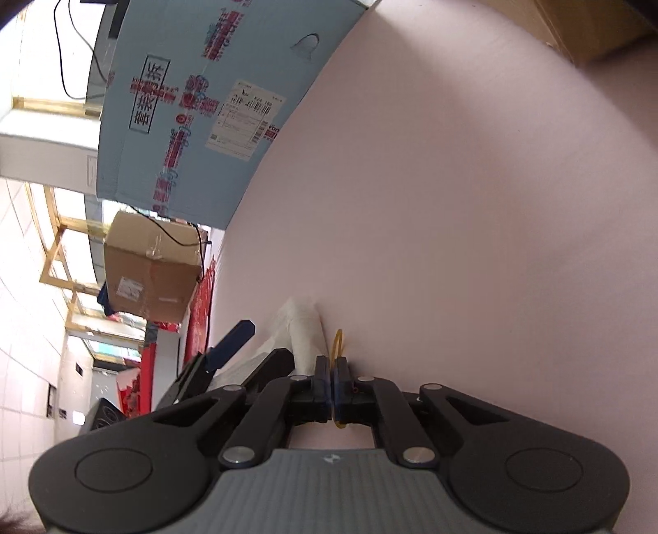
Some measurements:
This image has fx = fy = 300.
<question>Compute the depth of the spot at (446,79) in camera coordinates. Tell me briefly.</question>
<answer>The estimated depth of the spot at (446,79) from the camera is 13.5 centimetres.</answer>
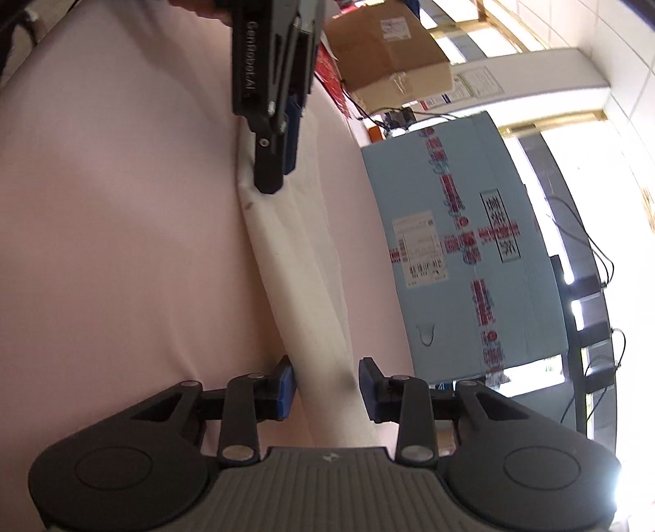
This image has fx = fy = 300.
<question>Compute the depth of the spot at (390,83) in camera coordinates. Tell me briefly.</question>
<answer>The estimated depth of the spot at (390,83) from the camera is 64.2 centimetres.</answer>
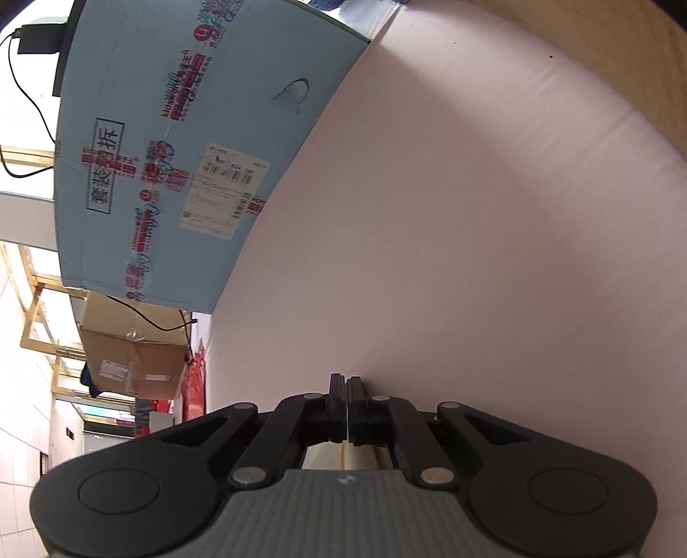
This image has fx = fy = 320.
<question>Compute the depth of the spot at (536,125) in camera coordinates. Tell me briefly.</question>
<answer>The estimated depth of the spot at (536,125) from the camera is 9.8 centimetres.</answer>
